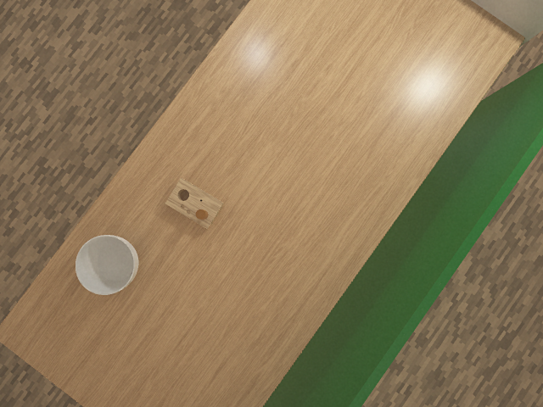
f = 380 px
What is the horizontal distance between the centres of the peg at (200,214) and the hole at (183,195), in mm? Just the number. 68
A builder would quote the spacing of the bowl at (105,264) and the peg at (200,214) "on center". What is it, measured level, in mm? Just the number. 241
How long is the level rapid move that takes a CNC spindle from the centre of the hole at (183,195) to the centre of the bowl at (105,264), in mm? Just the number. 230
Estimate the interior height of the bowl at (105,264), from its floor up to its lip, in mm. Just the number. 62
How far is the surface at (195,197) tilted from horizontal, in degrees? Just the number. 1
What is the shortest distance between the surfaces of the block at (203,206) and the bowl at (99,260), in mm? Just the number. 121
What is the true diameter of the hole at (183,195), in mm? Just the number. 28
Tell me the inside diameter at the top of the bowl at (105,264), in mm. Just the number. 129
